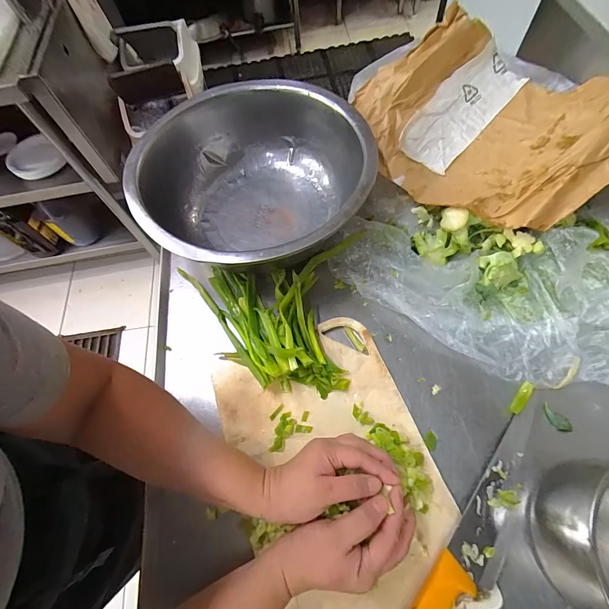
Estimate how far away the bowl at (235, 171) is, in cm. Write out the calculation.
Opposite edges: (123, 171), (378, 171)
True size ≈ 40.7 cm
Size in the image = 378 − 123 = 255 px
Focal length ≈ 330 px
Distance from the camera = focal length × true size ÷ size in the image = 330 × 40.7 ÷ 255 = 52.7 cm
